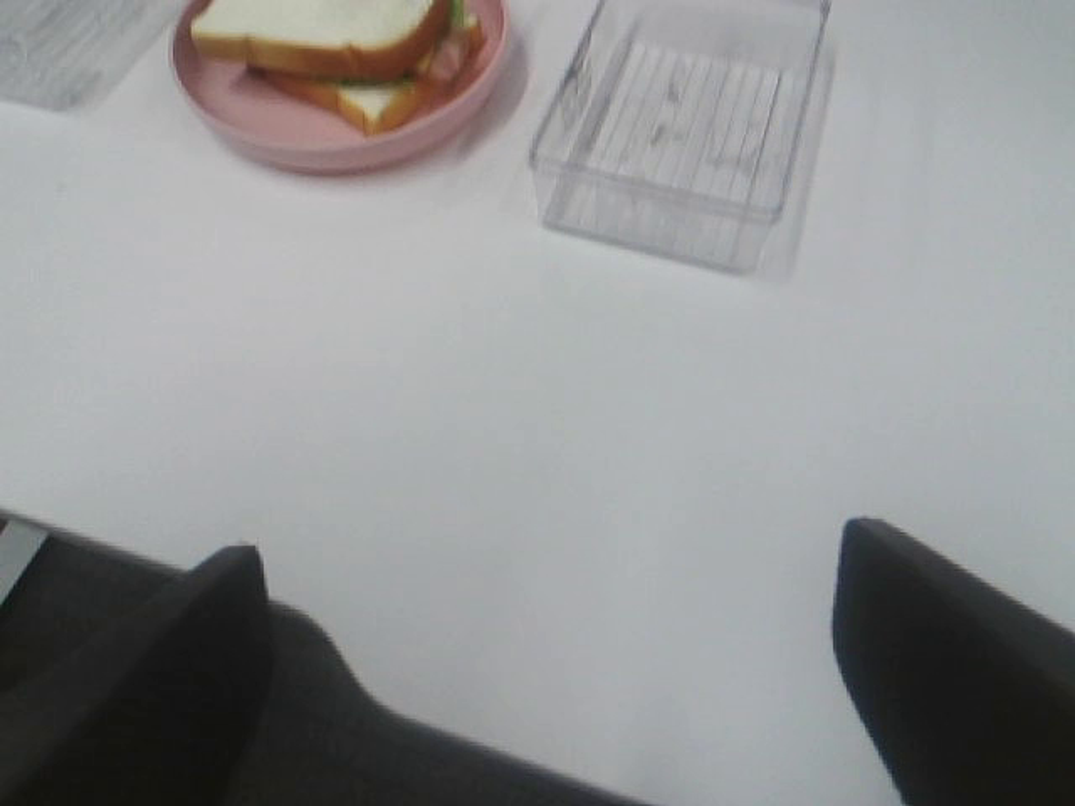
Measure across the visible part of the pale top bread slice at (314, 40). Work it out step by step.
True span ≈ 13.9 cm
Endpoints: (194, 40), (437, 40)
Apparent span = 437 - 194 = 243 px
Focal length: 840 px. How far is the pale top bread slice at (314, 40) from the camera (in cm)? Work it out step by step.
Depth = focal length * true span / apparent span = 840 * 13.9 / 243 = 48.0 cm
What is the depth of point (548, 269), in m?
0.454
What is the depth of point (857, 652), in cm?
11.3
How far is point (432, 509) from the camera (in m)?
0.375
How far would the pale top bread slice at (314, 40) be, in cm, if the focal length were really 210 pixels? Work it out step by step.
Depth = focal length * true span / apparent span = 210 * 13.9 / 243 = 12.0 cm
